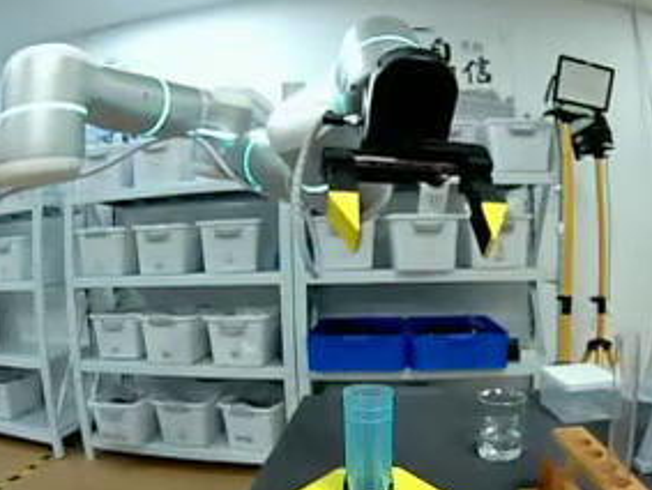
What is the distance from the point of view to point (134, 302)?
267.0 cm

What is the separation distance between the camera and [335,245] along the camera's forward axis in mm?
2092

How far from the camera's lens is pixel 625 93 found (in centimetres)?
238.8

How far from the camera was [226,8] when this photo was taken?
2718 millimetres

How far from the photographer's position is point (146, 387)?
250.2 centimetres

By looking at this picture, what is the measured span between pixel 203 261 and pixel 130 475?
112.1cm

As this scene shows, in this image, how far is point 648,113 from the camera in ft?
7.75

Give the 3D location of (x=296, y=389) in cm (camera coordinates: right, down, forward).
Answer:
(-13.8, 63.1, 206.5)

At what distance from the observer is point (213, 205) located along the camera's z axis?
2612 mm

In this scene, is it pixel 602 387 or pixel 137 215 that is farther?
pixel 137 215

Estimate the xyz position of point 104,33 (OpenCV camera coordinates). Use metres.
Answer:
(-1.507, -1.455, 2.830)

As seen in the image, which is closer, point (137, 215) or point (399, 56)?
point (399, 56)

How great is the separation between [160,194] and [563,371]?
1942mm

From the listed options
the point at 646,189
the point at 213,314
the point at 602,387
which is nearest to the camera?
the point at 602,387

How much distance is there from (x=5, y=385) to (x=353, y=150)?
2.92 m

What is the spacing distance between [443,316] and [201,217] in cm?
140.3

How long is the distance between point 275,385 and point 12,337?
1970mm

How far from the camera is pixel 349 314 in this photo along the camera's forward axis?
8.405 ft

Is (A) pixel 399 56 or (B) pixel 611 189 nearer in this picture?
(A) pixel 399 56

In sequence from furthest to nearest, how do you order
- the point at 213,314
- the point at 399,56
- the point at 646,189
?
the point at 646,189, the point at 213,314, the point at 399,56

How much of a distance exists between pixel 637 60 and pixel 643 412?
103.88 inches

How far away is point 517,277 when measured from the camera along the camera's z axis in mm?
1948

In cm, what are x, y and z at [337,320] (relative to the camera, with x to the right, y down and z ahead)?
(5.8, 39.3, 250.9)
